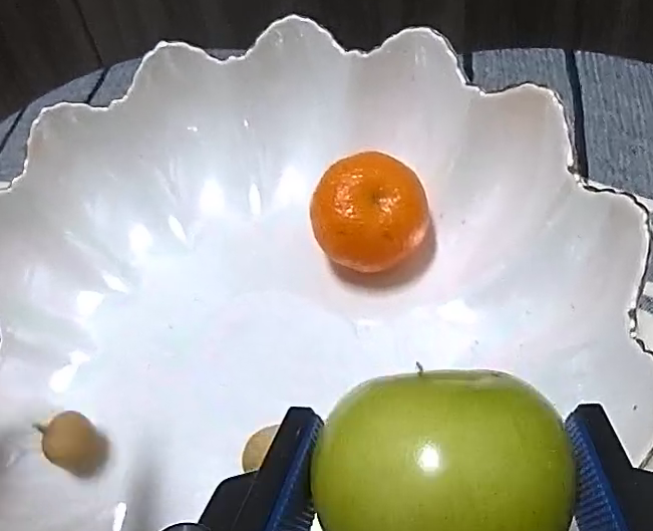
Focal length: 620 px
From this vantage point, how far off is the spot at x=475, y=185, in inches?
9.8 in
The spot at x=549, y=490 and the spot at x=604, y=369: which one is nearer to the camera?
the spot at x=549, y=490
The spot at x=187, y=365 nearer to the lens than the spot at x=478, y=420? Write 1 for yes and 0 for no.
0
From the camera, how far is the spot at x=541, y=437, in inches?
3.6 in
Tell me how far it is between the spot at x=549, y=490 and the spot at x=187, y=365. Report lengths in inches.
7.6 in
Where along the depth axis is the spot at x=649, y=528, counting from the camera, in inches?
2.7 in
